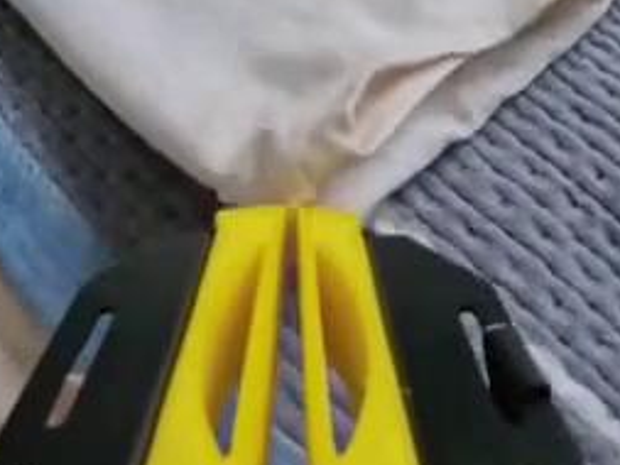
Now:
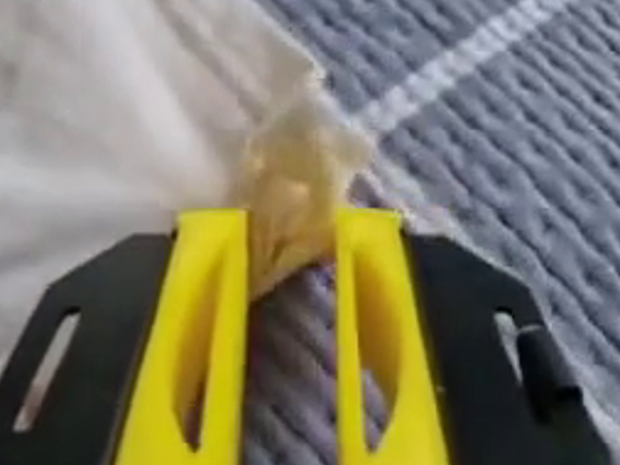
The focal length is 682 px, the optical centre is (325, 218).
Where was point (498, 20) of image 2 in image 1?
out of view
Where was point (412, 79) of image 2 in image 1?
out of view
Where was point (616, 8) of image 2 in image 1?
out of view
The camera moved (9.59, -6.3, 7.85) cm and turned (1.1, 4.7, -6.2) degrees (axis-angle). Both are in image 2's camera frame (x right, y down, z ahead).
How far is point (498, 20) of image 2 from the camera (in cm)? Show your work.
Same point in image 1: out of view, so can't triangulate
Estimated depth: about 20.2 cm
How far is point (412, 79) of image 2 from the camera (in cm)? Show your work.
Same point in image 1: out of view, so can't triangulate
Estimated depth: about 19.1 cm
